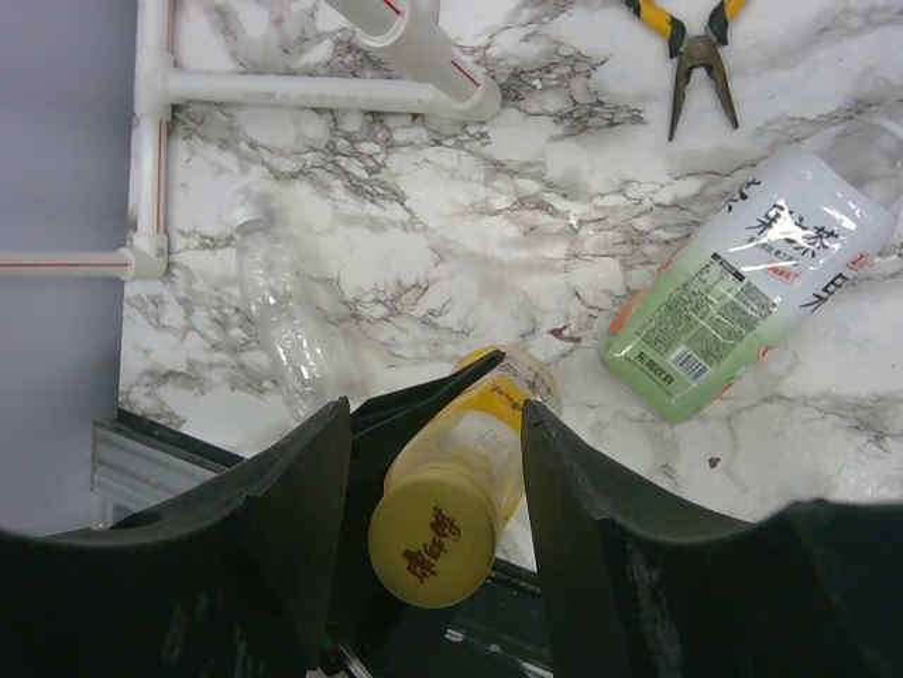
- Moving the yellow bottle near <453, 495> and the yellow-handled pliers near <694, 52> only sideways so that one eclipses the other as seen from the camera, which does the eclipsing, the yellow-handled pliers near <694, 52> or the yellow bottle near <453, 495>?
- The yellow bottle.
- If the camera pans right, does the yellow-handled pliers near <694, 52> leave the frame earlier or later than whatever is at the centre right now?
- Later.
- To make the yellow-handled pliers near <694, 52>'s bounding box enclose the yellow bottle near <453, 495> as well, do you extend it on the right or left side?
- Left.
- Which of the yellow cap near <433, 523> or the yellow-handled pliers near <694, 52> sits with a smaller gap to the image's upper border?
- The yellow-handled pliers.
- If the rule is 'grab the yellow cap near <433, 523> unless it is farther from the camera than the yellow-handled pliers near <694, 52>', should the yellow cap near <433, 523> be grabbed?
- Yes.
